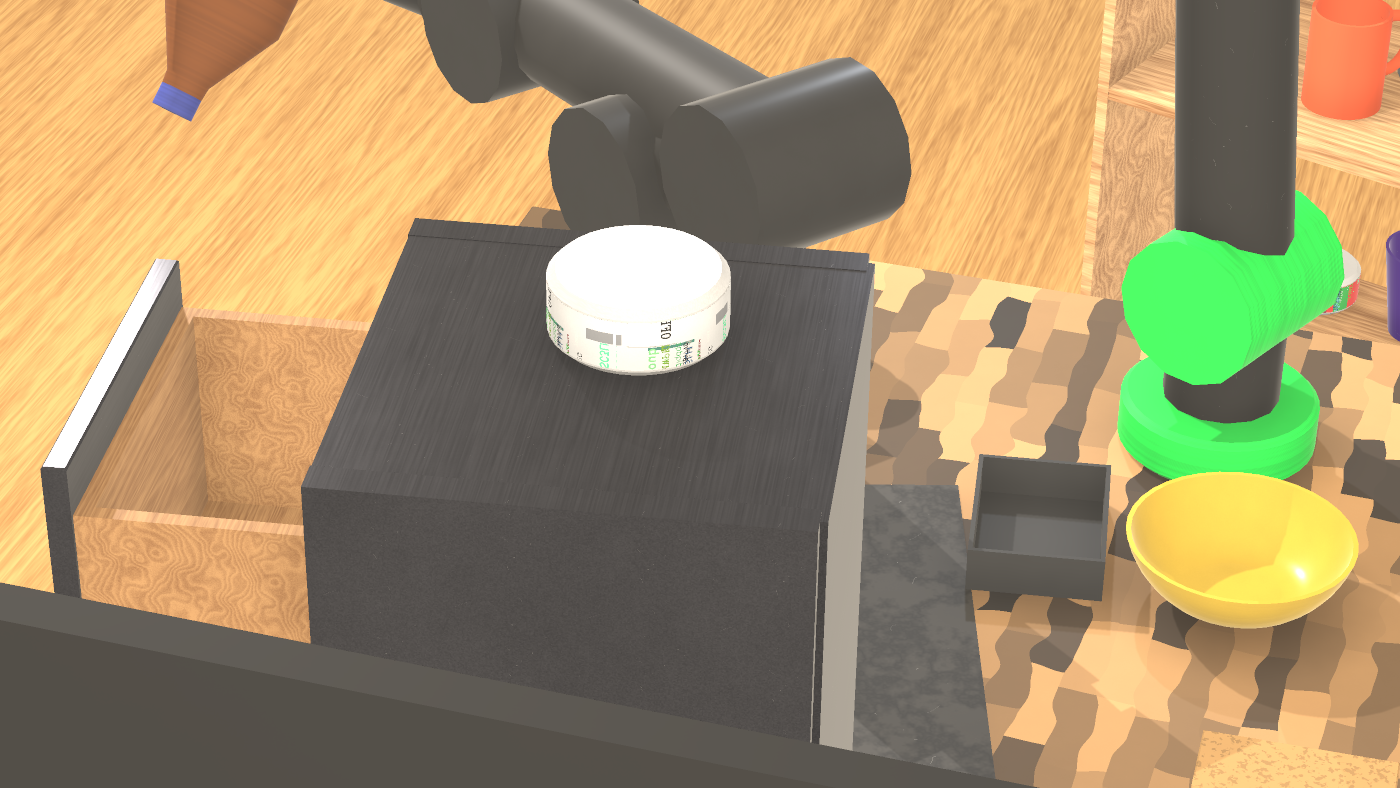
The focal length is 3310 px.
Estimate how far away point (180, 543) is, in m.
1.49
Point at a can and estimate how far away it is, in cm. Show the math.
Pixel: (638, 299)
Edges: (546, 300), (730, 300)
Span in the image = 730 - 546 = 184 px
Real span ≈ 8.4 cm
Distance = focal length · real span / span in the image = 3310 · 8.4 / 184 = 151.1 cm
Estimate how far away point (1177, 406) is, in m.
2.04
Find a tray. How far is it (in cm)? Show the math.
Pixel: (1039, 527)
Edges: (971, 521), (1106, 533)
Span in the image = √((1106 - 971)² + (533 - 521)²) = 136 px
Real span ≈ 8.1 cm
Distance = focal length · real span / span in the image = 3310 · 8.1 / 136 = 197.1 cm
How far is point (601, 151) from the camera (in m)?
1.92
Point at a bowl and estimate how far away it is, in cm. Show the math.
Pixel: (1241, 547)
Edges: (1127, 536), (1354, 564)
Span in the image = √((1354 - 1127)² + (564 - 536)²) = 229 px
Real span ≈ 13.0 cm
Distance = focal length · real span / span in the image = 3310 · 13.0 / 229 = 187.9 cm
